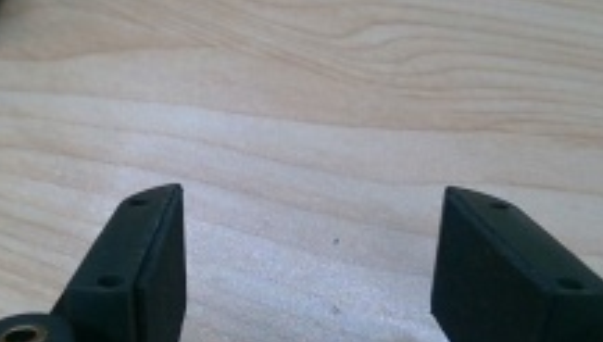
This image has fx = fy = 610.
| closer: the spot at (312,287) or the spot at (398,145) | the spot at (312,287) |
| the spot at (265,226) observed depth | 0.136 m |
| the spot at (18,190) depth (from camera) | 0.143 m |
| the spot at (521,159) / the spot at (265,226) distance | 0.062 m |
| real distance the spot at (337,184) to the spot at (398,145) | 0.019 m |
